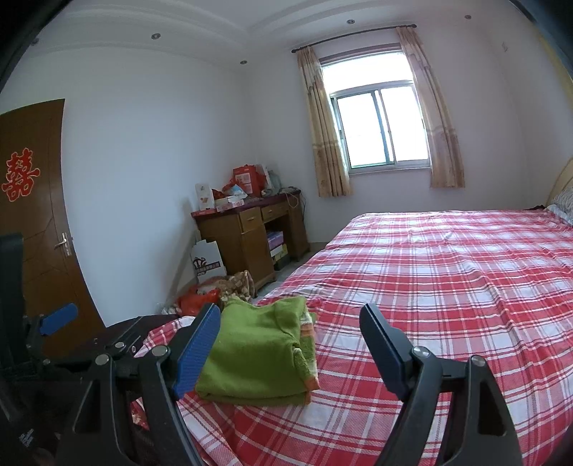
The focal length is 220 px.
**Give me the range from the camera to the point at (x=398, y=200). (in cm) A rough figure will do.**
Approximately 205 cm.

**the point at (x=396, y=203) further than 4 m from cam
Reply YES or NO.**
NO.

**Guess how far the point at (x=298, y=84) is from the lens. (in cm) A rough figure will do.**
Approximately 212 cm.

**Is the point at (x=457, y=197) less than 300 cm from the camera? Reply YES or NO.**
YES.

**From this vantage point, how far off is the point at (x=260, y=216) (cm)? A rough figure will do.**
Approximately 192 cm.

